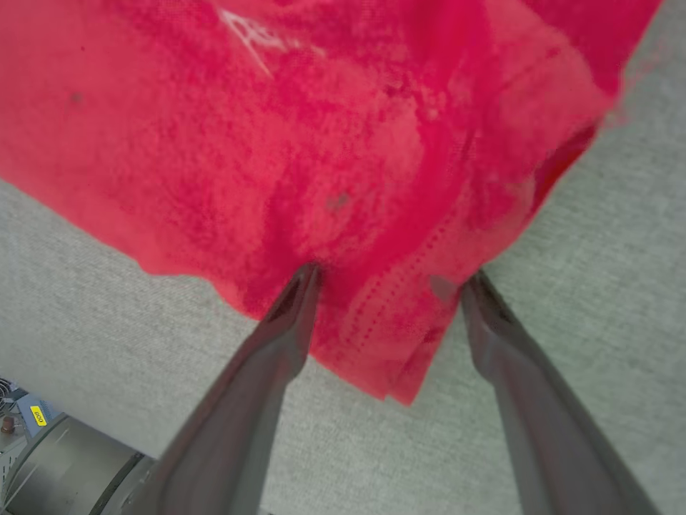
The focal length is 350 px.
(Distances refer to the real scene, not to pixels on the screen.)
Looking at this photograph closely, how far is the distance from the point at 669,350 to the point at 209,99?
14.2 cm

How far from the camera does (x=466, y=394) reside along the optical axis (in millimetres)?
106

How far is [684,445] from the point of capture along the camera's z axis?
0.093 m

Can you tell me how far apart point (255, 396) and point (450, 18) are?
0.286ft

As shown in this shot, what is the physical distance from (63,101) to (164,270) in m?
0.055

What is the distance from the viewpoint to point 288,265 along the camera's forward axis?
105mm

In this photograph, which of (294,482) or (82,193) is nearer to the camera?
(82,193)

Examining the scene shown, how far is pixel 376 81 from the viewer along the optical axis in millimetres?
82

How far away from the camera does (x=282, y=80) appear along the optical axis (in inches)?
3.44

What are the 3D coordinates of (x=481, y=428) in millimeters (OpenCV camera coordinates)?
(45, 56, 110)

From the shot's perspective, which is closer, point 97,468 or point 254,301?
point 254,301

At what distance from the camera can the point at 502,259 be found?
0.089 m

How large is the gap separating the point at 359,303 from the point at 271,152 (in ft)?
0.156

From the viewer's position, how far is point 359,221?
9.5 centimetres

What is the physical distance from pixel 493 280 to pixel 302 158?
61mm

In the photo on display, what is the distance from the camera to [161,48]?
0.302 feet

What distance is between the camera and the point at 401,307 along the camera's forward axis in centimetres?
9.7

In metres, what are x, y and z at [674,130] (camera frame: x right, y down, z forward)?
(0.077, -0.030, 0.070)

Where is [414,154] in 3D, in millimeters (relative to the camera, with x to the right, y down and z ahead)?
(18, -26, 85)

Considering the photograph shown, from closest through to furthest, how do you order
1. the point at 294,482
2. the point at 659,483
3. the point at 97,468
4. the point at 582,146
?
1. the point at 582,146
2. the point at 659,483
3. the point at 294,482
4. the point at 97,468

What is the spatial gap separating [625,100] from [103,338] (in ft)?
0.609

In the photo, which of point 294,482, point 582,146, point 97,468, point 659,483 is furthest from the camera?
point 97,468
